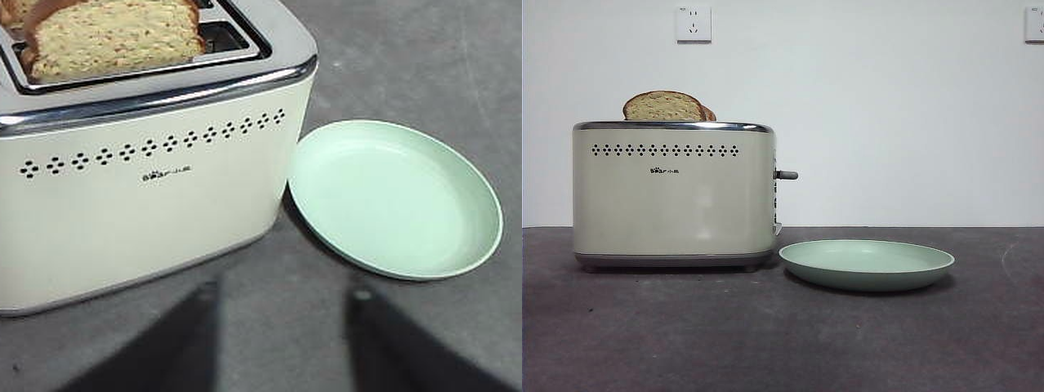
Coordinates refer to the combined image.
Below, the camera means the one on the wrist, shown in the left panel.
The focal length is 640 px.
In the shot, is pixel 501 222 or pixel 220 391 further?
pixel 501 222

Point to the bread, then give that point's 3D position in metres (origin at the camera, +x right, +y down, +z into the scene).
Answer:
(115, 27), at (-0.082, -0.095, 0.362)

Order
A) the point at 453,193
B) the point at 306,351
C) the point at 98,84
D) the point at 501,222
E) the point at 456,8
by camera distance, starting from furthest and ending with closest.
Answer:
the point at 456,8, the point at 453,193, the point at 501,222, the point at 306,351, the point at 98,84

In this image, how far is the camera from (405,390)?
3.63 inches

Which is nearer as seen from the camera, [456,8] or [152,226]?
[152,226]

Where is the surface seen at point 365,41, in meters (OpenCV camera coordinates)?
(0.133, -0.197, 0.809)

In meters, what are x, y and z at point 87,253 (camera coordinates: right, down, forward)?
(-0.113, 0.037, 0.428)

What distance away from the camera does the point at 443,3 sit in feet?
3.05

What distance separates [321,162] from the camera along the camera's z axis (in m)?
0.62

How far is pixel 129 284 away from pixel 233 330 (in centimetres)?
8.2

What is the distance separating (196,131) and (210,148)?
2.1 centimetres

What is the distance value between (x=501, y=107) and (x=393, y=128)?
0.19 m

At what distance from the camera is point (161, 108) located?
366 millimetres

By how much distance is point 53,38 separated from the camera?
1.148 ft

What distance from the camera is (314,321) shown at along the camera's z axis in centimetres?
49.2

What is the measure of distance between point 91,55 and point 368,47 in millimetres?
504

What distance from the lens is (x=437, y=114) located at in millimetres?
721

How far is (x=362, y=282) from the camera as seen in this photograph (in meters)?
0.53
